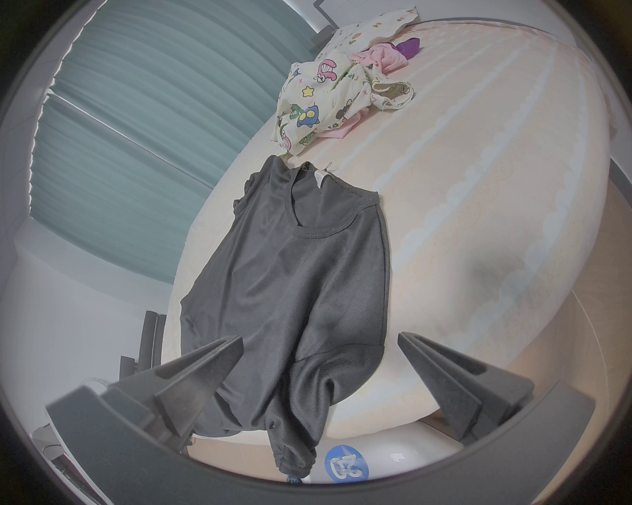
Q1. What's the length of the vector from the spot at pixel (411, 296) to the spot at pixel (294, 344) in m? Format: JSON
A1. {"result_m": 0.113}

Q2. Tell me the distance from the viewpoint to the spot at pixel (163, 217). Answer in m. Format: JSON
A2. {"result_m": 1.423}

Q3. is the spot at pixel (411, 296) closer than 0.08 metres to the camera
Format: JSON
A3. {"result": false}

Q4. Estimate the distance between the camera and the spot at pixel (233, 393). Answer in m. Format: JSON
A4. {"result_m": 0.177}

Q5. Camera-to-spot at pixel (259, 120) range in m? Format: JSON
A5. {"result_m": 1.200}

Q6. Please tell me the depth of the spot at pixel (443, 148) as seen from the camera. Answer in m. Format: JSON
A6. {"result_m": 0.132}

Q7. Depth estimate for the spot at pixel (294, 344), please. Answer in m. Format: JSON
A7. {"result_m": 0.150}

